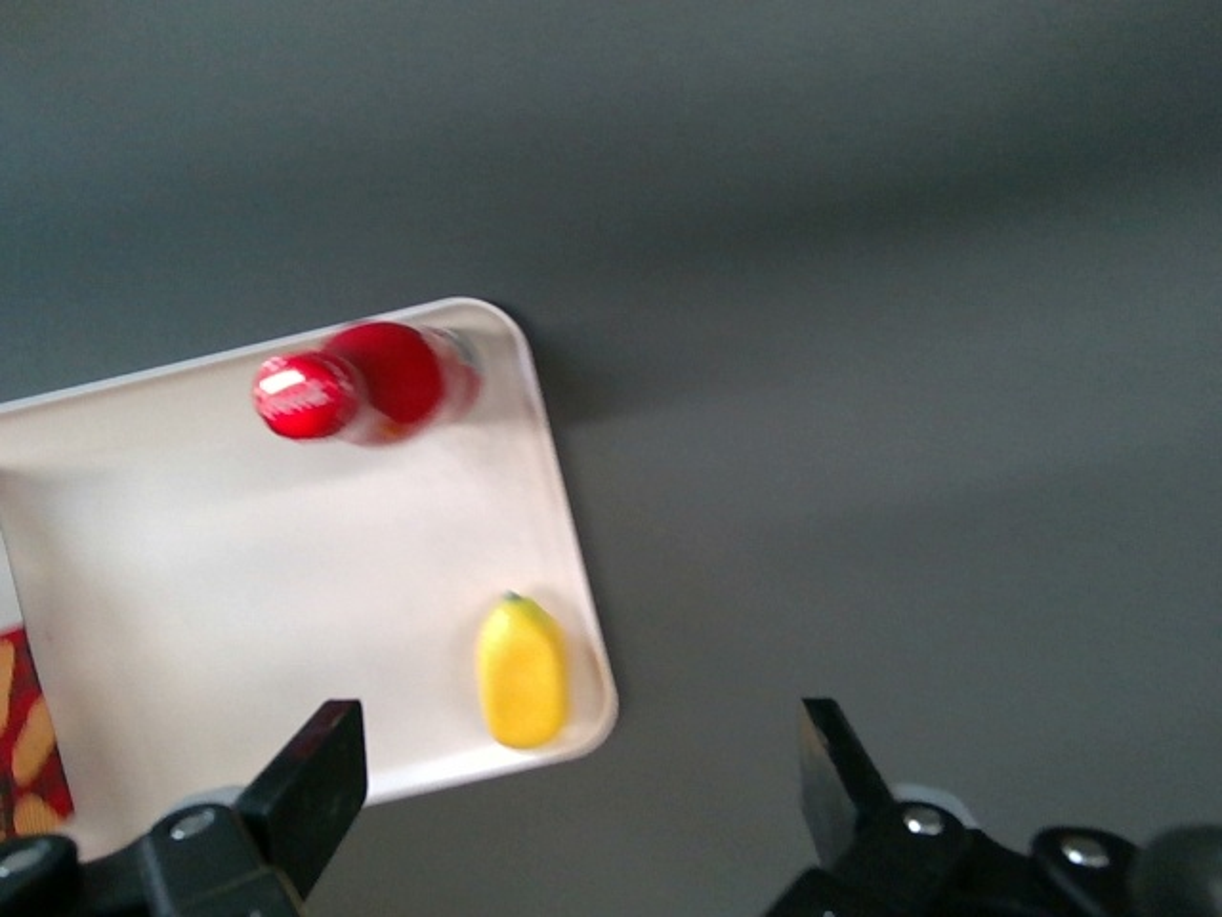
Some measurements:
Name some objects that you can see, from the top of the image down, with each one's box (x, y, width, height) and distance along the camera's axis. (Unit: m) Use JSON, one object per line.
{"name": "white tray", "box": [0, 298, 617, 558], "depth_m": 0.409}
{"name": "red bottle", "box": [252, 321, 229, 124], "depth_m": 0.272}
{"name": "yellow mango", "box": [475, 592, 94, 157], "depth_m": 0.386}

